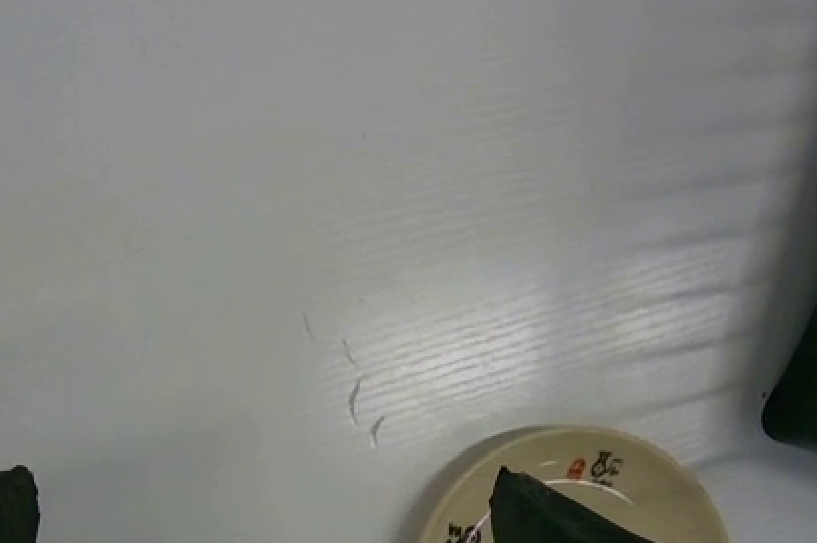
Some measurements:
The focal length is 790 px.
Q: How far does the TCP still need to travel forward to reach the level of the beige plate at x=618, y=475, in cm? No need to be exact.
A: 12
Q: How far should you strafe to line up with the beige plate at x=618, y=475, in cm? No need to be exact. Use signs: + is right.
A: 15
